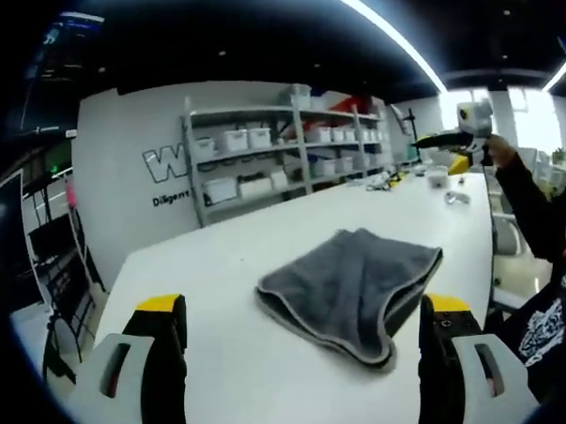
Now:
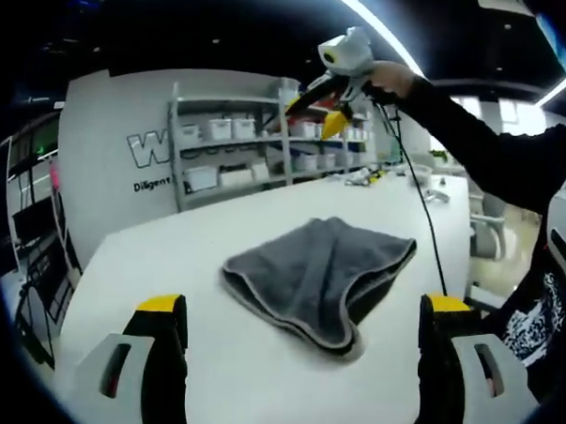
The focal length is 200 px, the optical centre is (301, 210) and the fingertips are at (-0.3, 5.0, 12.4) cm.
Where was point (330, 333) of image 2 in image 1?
[370, 349]
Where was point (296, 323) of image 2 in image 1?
[338, 342]
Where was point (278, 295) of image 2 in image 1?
[316, 314]
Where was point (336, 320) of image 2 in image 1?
[374, 336]
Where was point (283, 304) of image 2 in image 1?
[322, 322]
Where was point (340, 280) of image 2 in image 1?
[374, 295]
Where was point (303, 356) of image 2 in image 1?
[344, 372]
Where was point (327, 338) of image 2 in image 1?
[367, 354]
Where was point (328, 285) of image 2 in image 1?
[363, 301]
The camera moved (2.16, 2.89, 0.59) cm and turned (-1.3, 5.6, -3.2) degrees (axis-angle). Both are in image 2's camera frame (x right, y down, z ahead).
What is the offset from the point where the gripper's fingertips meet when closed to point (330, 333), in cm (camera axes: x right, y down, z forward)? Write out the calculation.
Match in image 1: (370, 349)
Lens distortion: too large to triangulate
Estimated depth ≈ 19.0 cm
Right of the camera ≈ 3.3 cm
Down from the camera ≈ 13.7 cm
Offset = (right, down, depth) − fingertips = (3.3, 13.7, 19.0) − (-0.3, 5.0, 12.4) = (3.6, 8.7, 6.6) cm
Between the fingers? no
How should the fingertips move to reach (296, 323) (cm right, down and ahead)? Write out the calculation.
Match in image 1: (338, 342)
Lens distortion: too large to triangulate
Estimated depth ≈ 19.8 cm
Right of the camera ≈ -0.5 cm
Down from the camera ≈ 12.6 cm
Offset = (right, down, depth) − fingertips = (-0.5, 12.6, 19.8) − (-0.3, 5.0, 12.4) = (-0.2, 7.6, 7.4) cm
Between the fingers? no
